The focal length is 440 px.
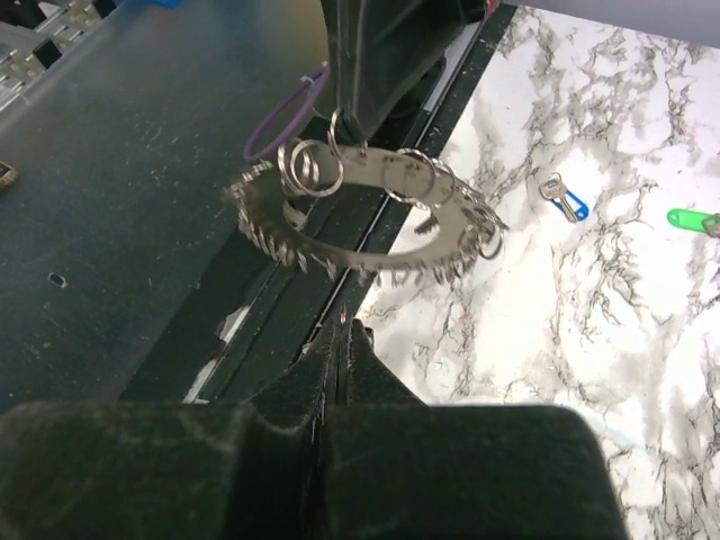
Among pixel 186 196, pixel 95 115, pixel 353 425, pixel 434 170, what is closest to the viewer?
pixel 353 425

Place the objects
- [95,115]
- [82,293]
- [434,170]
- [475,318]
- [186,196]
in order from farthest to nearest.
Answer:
[95,115]
[186,196]
[82,293]
[475,318]
[434,170]

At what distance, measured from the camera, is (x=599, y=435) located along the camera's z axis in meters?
0.348

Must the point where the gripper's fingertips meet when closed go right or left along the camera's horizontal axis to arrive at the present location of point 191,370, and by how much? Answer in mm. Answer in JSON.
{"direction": "left", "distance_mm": 145}

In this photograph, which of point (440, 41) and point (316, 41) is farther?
point (316, 41)

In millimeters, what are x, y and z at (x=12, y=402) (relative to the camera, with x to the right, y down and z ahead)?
(-307, 114, 383)

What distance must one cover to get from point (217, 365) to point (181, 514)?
15.17 inches

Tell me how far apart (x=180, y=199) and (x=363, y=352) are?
42.5 cm

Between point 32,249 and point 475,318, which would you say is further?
point 32,249

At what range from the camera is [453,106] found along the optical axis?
20.64 inches

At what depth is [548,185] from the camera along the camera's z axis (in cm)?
46.0

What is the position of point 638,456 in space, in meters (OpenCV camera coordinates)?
(0.214, 0.143, 0.339)

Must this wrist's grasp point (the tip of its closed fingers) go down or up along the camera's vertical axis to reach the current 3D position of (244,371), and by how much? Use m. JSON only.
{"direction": "down", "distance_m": 0.068}

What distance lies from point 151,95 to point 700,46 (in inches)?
27.16

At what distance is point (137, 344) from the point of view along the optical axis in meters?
0.402

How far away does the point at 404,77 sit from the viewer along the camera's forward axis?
0.609 feet

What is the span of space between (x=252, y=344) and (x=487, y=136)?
33.9 centimetres

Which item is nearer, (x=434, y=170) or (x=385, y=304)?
(x=434, y=170)

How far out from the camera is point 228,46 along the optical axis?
0.589 meters

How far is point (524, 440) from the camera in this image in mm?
32

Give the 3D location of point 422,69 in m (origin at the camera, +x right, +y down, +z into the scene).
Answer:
(0.026, -0.088, 0.190)

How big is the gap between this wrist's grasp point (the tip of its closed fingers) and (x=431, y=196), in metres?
0.067

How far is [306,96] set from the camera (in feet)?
1.754

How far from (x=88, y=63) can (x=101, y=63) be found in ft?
0.064

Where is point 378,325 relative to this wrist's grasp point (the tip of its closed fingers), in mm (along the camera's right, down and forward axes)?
(20, 28, 251)

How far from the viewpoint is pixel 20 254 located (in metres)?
0.455

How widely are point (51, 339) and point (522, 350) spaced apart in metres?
0.432
